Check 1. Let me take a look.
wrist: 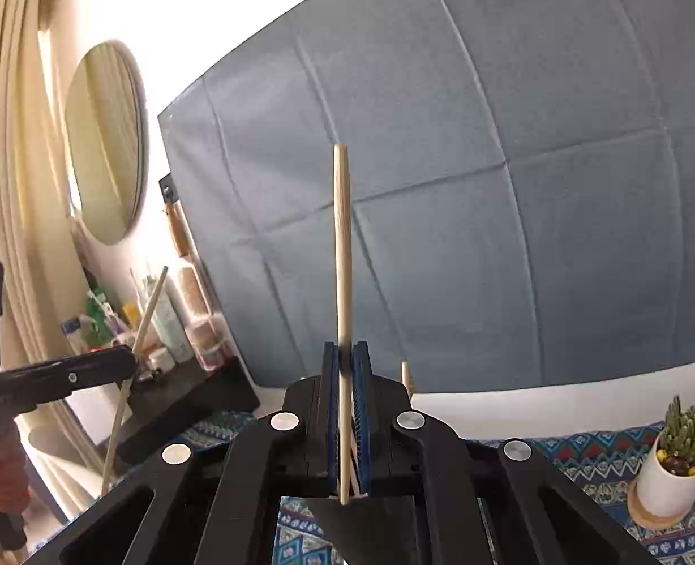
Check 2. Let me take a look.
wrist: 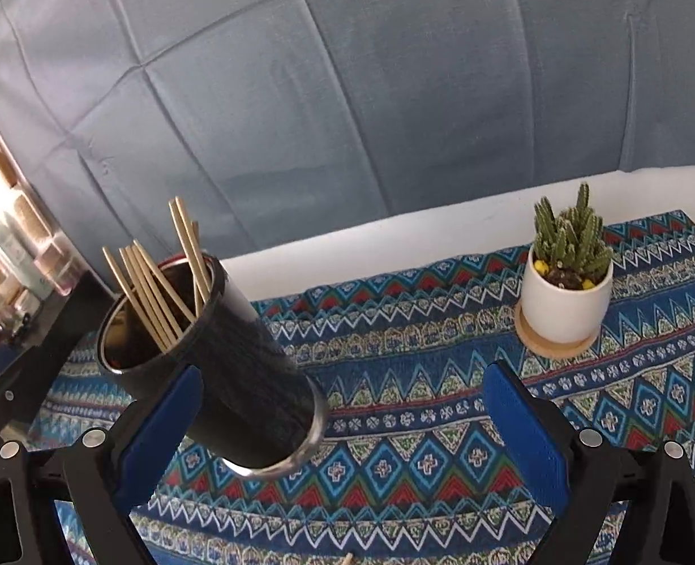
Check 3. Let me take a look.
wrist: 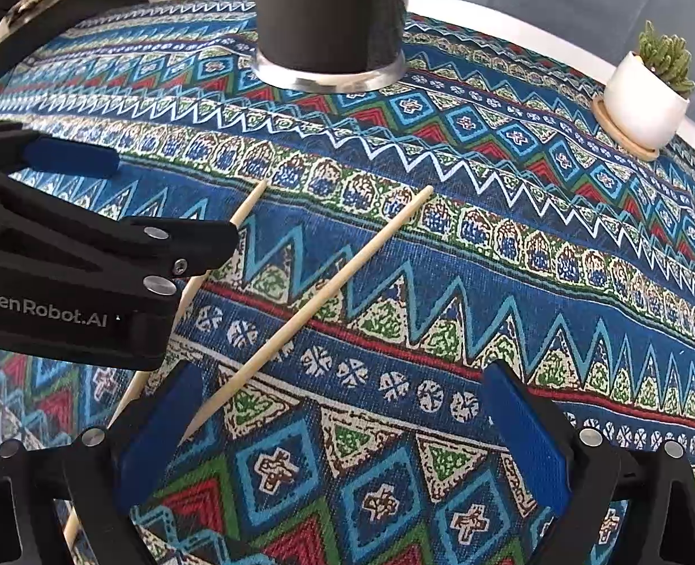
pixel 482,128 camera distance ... 195 mm
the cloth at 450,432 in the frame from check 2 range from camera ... 237 mm
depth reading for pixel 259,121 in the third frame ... 181 mm
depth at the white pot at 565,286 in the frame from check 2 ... 214 mm
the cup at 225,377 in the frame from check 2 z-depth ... 190 mm
